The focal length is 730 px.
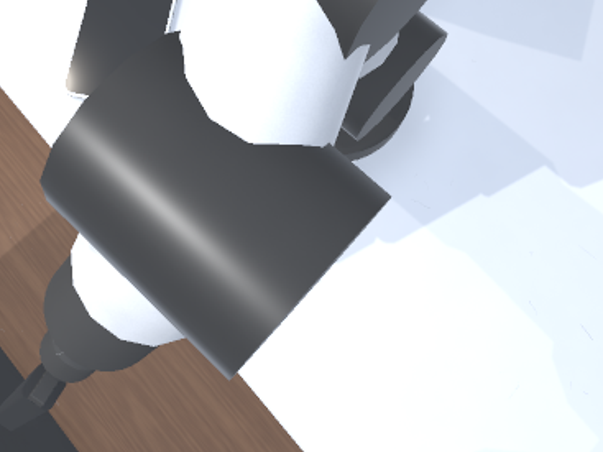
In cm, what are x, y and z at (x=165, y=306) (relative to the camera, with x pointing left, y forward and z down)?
(4.8, 25.9, 2.8)

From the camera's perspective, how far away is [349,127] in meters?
0.47

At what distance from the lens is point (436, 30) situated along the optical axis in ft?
1.48

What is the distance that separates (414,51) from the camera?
0.44m

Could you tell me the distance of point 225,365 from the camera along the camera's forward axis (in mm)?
257

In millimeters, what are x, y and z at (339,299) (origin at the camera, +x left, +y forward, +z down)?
(-27, 559, 53)

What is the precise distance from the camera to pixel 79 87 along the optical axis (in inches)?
22.32

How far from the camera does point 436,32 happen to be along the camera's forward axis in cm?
44.9

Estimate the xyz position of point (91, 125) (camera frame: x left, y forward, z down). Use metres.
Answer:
(0.071, 0.242, -0.034)

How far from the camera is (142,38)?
57.5 cm

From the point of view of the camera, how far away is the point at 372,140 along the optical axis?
54.2 cm

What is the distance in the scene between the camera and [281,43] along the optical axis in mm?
239
